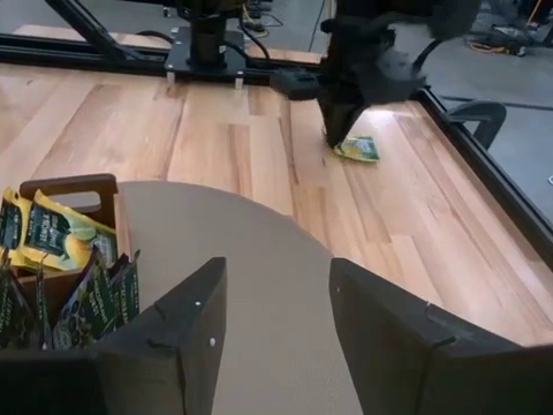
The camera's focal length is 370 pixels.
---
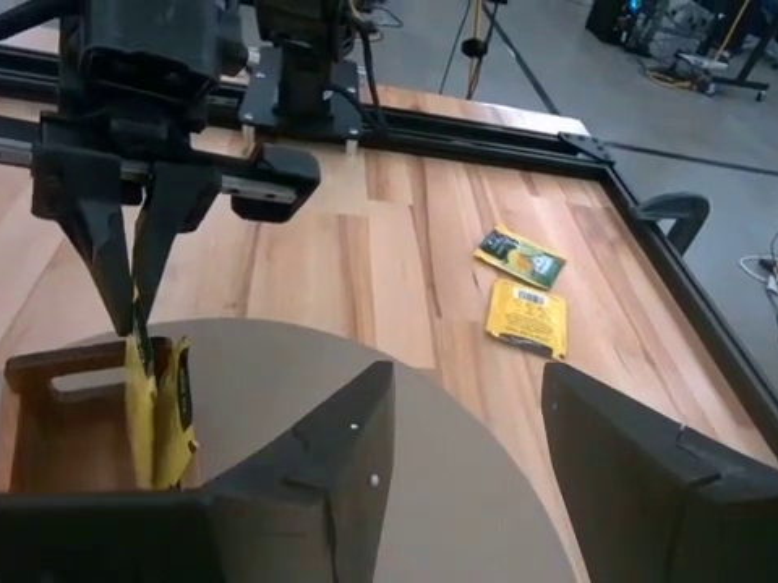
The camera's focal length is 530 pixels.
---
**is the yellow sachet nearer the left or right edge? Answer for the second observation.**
right

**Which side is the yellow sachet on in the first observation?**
left

